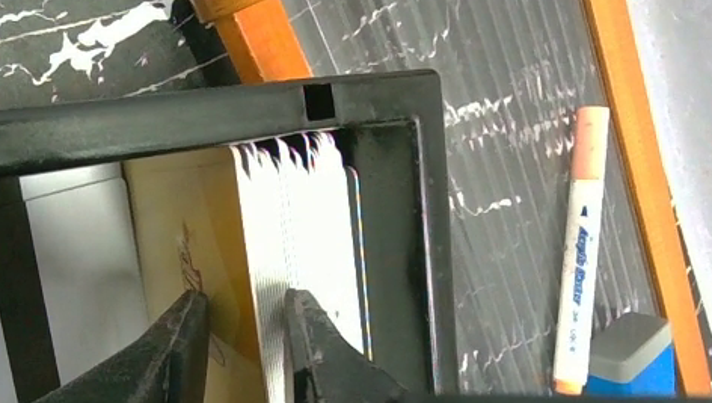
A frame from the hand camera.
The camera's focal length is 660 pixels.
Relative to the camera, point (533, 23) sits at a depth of 29.3 centimetres.
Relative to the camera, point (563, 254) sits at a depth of 30.5 centimetres.
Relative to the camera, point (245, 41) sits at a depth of 18.5 centimetres.
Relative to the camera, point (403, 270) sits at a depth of 16.4 centimetres.
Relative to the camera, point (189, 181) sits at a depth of 15.2 centimetres.
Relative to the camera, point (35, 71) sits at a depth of 16.1 centimetres.
